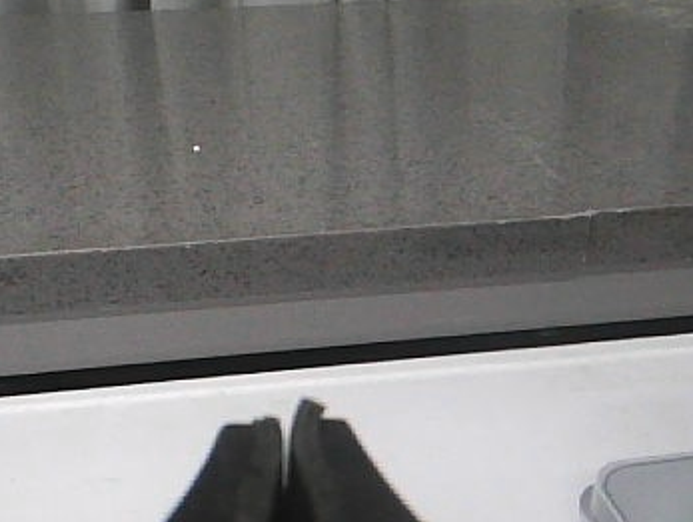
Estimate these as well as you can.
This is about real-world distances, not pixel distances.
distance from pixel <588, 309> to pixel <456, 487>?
18.4 centimeters
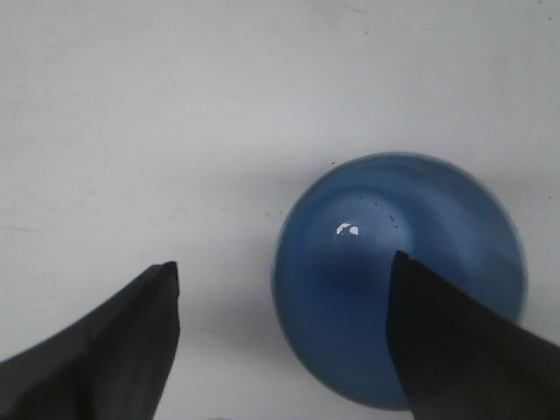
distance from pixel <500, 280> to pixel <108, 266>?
16.9 centimeters
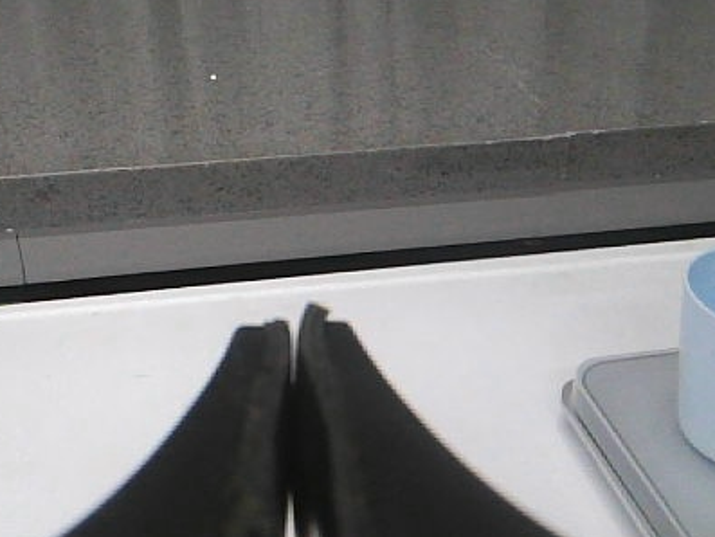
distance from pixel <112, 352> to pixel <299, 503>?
45.5 centimeters
